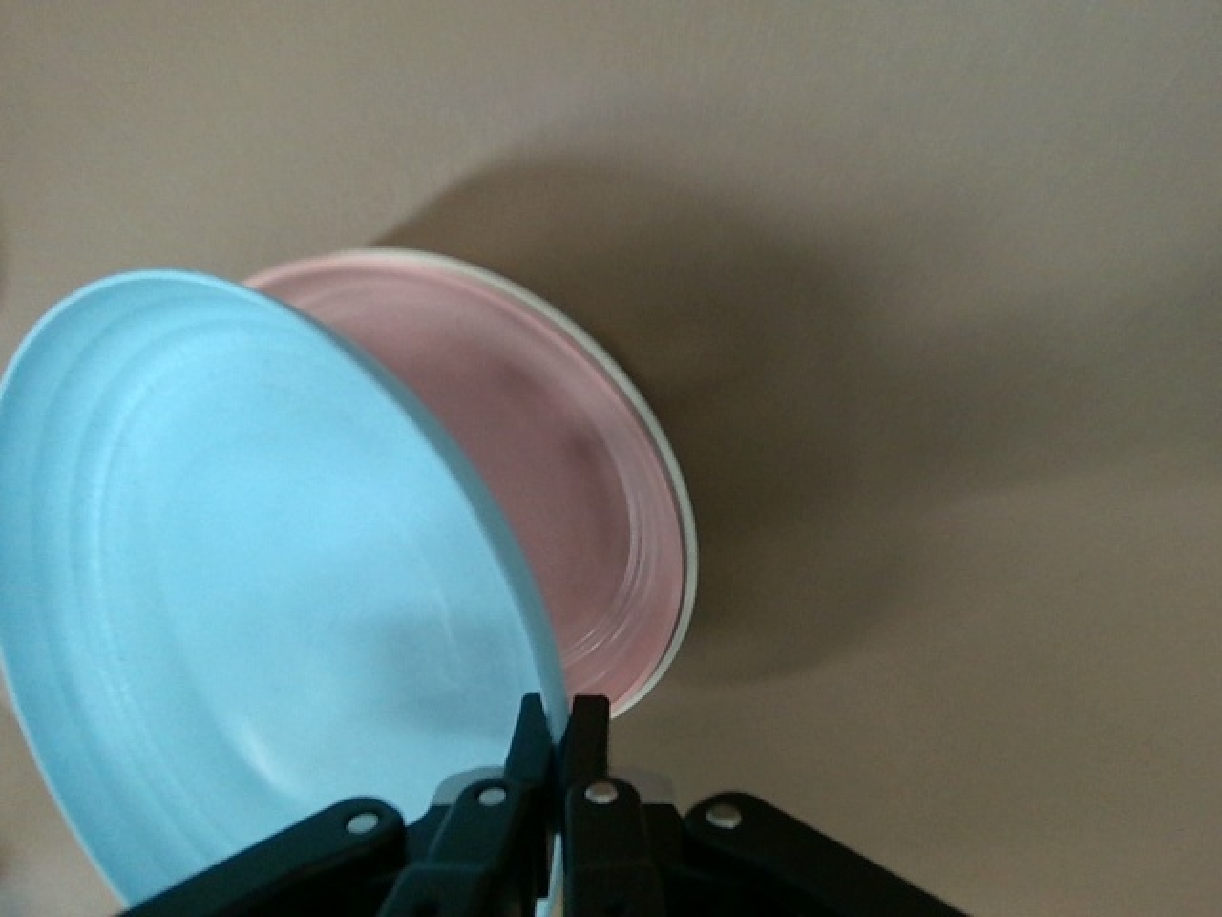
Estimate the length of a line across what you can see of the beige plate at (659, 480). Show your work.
True size ≈ 15.6 cm
Edge pixels: (376, 251), (681, 638)
Apparent size = √((681 − 376)² + (638 − 251)²) = 493 px
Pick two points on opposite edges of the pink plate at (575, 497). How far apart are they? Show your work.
True size ≈ 15.8 cm
Edge pixels: (373, 249), (681, 638)
Apparent size = √((681 − 373)² + (638 − 249)²) = 496 px
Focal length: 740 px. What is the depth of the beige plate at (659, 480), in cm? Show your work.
Distance = focal length × true size / apparent size = 740 × 15.6 / 493 = 23.4 cm
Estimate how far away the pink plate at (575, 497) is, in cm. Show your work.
Distance = focal length × true size / apparent size = 740 × 15.8 / 496 = 23.6 cm
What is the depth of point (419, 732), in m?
0.185
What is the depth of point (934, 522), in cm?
23.0
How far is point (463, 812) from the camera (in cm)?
11.3
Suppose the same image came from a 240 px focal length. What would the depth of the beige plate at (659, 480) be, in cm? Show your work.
Distance = focal length × true size / apparent size = 240 × 15.6 / 493 = 7.6 cm
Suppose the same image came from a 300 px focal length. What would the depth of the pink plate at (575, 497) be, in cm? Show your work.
Distance = focal length × true size / apparent size = 300 × 15.8 / 496 = 9.6 cm
